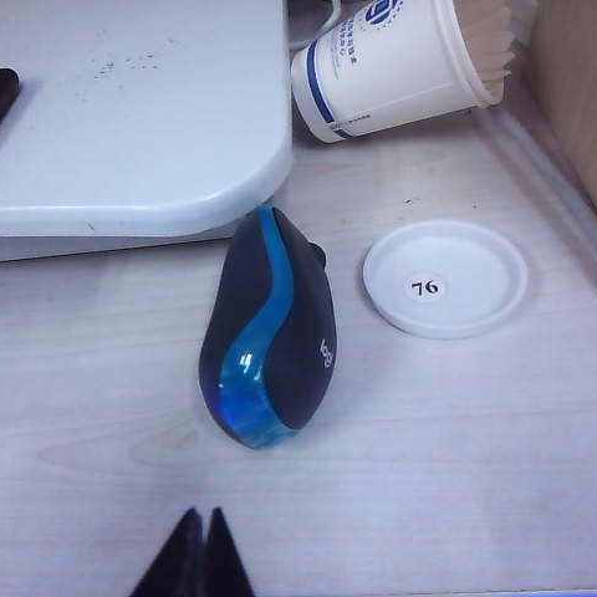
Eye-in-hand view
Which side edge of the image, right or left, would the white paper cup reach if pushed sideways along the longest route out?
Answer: Left
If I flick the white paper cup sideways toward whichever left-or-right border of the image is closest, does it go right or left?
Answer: Right
